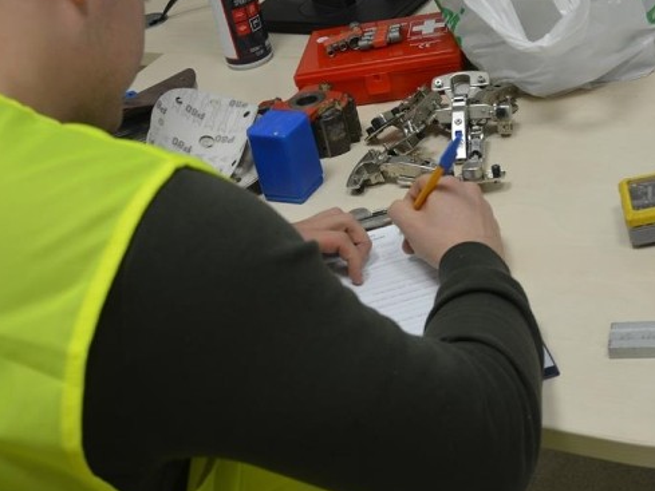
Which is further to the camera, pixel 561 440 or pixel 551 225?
pixel 551 225

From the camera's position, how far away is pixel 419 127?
115 centimetres

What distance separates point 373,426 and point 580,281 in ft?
1.12

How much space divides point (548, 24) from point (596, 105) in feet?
0.43

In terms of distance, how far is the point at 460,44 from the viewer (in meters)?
1.23

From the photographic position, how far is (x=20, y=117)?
2.11 ft

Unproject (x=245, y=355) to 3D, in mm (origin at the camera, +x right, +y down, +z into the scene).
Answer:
(-46, 62, 586)

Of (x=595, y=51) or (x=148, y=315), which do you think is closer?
(x=148, y=315)

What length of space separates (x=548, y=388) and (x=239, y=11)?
2.56ft

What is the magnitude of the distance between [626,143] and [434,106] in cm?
23

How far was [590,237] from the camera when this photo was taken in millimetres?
933

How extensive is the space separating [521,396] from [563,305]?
17 cm

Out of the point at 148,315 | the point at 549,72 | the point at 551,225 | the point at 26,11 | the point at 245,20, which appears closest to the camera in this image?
the point at 148,315

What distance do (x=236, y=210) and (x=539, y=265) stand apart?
0.40 metres

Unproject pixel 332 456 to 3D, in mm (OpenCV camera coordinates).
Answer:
(4, 128, 621)

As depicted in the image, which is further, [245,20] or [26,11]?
[245,20]

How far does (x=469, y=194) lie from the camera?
950mm

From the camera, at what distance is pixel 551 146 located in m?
1.09

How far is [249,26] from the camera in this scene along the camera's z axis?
4.59ft

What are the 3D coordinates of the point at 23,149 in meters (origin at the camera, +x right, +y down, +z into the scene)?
(-0.18, -0.06, 0.61)

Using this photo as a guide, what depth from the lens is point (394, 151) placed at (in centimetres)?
114

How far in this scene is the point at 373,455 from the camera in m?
0.63

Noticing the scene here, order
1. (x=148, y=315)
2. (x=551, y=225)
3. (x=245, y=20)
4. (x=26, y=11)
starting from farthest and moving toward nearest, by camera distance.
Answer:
(x=245, y=20) → (x=551, y=225) → (x=26, y=11) → (x=148, y=315)
